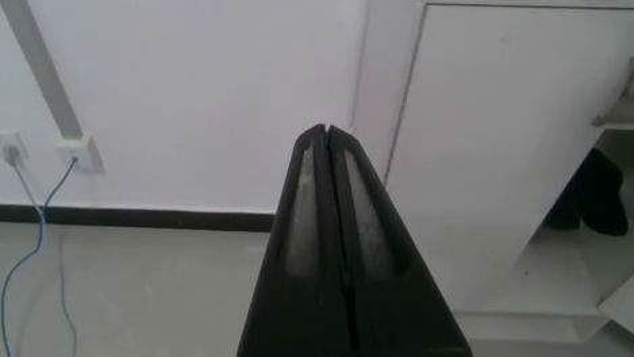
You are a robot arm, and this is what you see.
Input: Give the 3D distance separating the spot at pixel 625,250 and the spot at pixel 198,344. Use m. A rough figure will do. Answer in JSON.
Output: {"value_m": 0.93}
Input: Estimate how far from the lens the spot at pixel 369,103 is. Use m. A rough figure will do. Answer in JSON.
Output: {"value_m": 0.74}
Input: Give me the range from the camera to the spot at pixel 37,142. Use m. A rough figure will do. Answer in JSON.
Output: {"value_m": 0.99}
Input: What's the depth to the spot at pixel 42,241? Use m. A rough figure will do. Answer in JSON.
Output: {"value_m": 1.17}
Input: What's the depth of the spot at pixel 157,329 in this frame? Use m. A rough figure will do. Answer in JSON.
Output: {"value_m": 1.06}
Input: Tell me the distance from the viewpoint to the spot at pixel 198,344. Use m. A rough figure will do. Answer in JSON.
Output: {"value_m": 1.04}
Input: More than 0.4m between the camera and the spot at pixel 625,250? Answer in JSON.
Output: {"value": true}
Input: i need the depth for the spot at pixel 358,110
Use m. A rough figure will do. Answer in JSON.
Output: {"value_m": 0.87}
